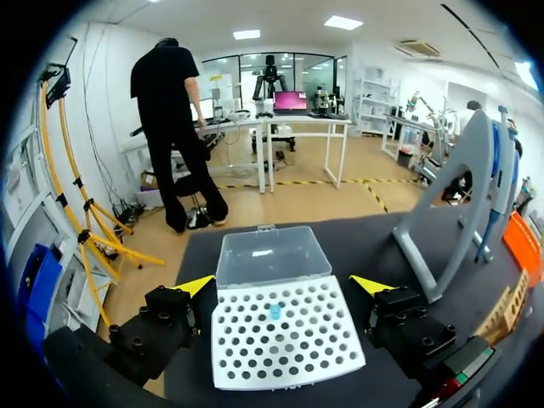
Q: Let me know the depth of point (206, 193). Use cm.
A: 126.2cm.
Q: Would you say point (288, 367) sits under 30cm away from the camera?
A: Yep.
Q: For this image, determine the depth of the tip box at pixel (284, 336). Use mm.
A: 130mm.
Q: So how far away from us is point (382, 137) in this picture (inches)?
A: 150.8in.
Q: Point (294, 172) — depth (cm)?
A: 217.0cm.
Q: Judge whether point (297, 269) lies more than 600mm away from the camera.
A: Nope.
